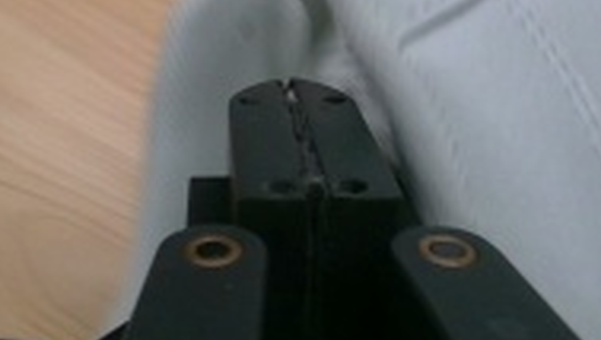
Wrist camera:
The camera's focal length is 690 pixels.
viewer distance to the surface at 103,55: 23.5 cm
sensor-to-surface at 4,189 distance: 20.9 cm
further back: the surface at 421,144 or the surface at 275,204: The surface at 421,144
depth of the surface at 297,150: 8.8 cm
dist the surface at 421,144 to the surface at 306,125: 1.7 cm
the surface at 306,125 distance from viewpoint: 9.6 cm
